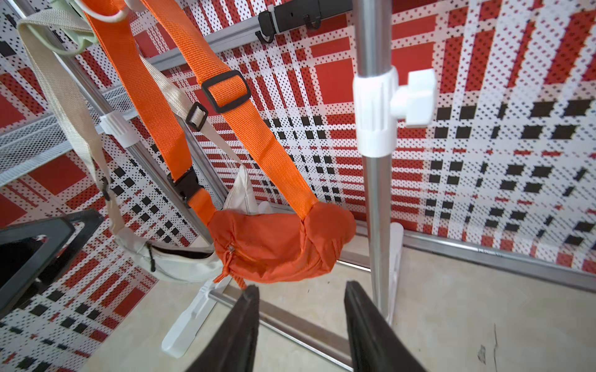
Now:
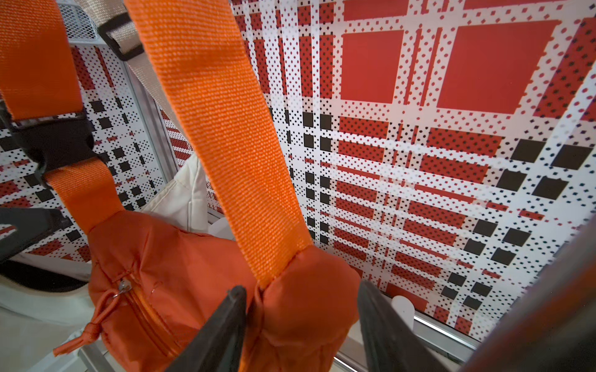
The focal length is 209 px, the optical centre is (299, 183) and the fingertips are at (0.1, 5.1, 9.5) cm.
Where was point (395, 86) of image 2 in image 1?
[354, 90]
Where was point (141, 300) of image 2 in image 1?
[241, 253]
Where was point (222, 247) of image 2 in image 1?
[273, 218]
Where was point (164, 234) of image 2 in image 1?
[239, 219]
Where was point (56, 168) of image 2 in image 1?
[189, 198]
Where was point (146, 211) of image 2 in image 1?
[226, 209]
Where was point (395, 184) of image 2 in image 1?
[373, 150]
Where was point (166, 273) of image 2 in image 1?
[248, 238]
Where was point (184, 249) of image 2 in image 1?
[253, 224]
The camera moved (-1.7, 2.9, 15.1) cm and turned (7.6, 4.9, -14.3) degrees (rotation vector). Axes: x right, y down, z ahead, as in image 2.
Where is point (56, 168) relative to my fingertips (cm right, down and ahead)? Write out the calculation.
In image 1: (189, 198)
Lens distortion: small
With the camera's turn undone = (189, 198) rotated by (-7.6, -4.9, 14.3) degrees = (160, 196)
Disparity in x = 160 − 56 = 104 px
Pixels from centre = 160 − 299 = -139 px
Depth = (focal length × move right − pixels from centre × move ahead) ÷ disparity = (209 × (-1.7) − (-139) × 15.1) ÷ 104 = (-355.3 − (-2098.9)) ÷ 104 = 1743.6 ÷ 104 = 16.8 cm
Right of the camera = (x − centre x) × depth ÷ focal length = (56 − 299) × 16.8 ÷ 209 = -19.5 cm
Down from the camera = (y − centre y) × depth ÷ focal length = (168 − 183) × 16.8 ÷ 209 = -1.2 cm
From the fingertips = (right, down, depth) − fingertips = (-19.5, -1.2, 16.8) − (0.1, 5.1, 9.5) = (-19.6, -6.3, 7.3) cm
Would closing now pinch that exact spot? no
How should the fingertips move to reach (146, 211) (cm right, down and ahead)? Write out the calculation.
In image 1: (226, 209)
Lens distortion: small
With the camera's turn undone = (226, 209) rotated by (-7.6, -4.9, 14.3) degrees = (196, 217)
Disparity in x = 196 − 146 = 50 px
Pixels from centre = 196 − 299 = -103 px
Depth = (focal length × move right − pixels from centre × move ahead) ÷ disparity = (209 × (-1.7) − (-103) × 15.1) ÷ 50 = (-355.3 − (-1555.3)) ÷ 50 = 1200 ÷ 50 = 24.0 cm
Right of the camera ≈ -17.7 cm
Down from the camera ≈ 3.1 cm
From the fingertips = (right, down, depth) − fingertips = (-17.7, 3.1, 24.0) − (0.1, 5.1, 9.5) = (-17.8, -2.0, 14.5) cm
Would closing now pinch that exact spot? no
